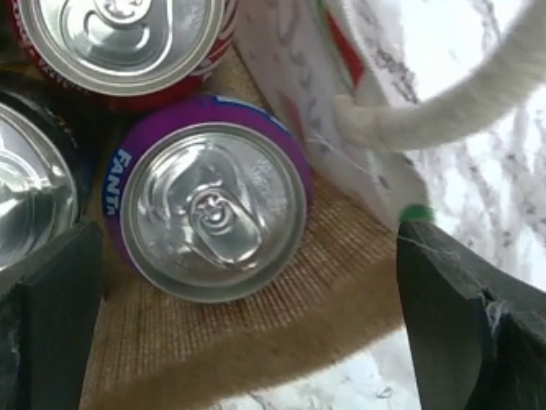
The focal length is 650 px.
The spot at pixel x=223, y=227 is farther from the camera than the spot at pixel x=417, y=358 by 57 millimeters.
From the viewpoint of this photo, the purple Fanta can at pixel x=212, y=209 is 187 millimeters away.
Comparing how far the spot at pixel x=18, y=12 and the spot at pixel x=458, y=392 are from the camera, the farther is the spot at pixel x=18, y=12.
Straight-line distance, the spot at pixel x=54, y=182 to the spot at pixel x=223, y=227: 55 millimeters.
